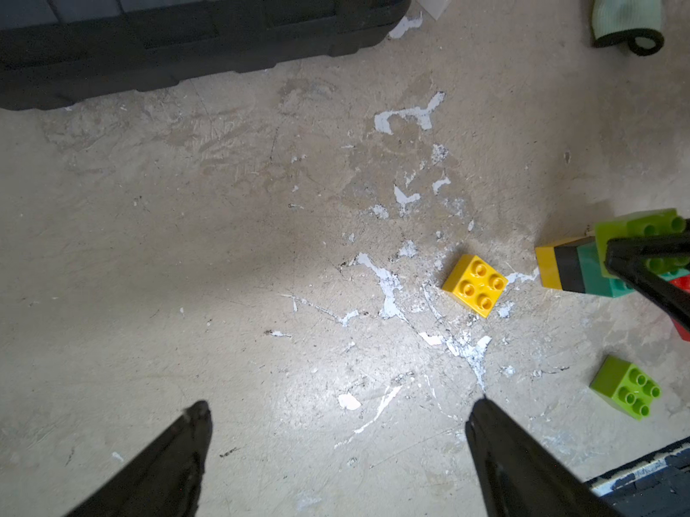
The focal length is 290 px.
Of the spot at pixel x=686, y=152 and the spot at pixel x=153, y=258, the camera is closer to the spot at pixel x=153, y=258.
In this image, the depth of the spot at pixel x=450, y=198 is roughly 8.9 in.
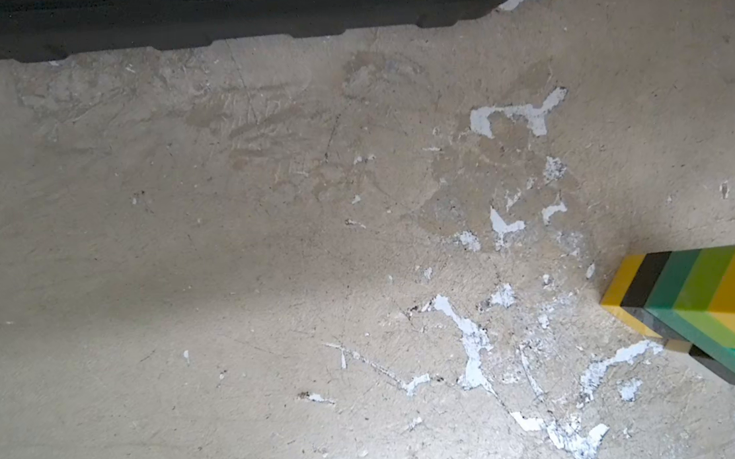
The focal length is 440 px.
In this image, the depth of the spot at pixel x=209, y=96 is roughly 9.7 in.
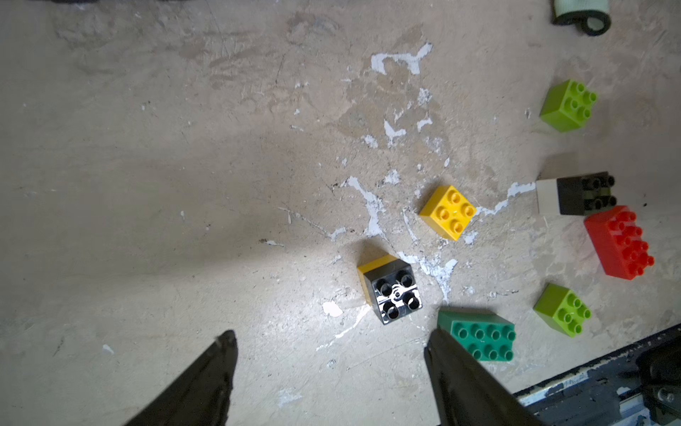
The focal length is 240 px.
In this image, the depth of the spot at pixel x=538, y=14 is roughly 9.3 in.
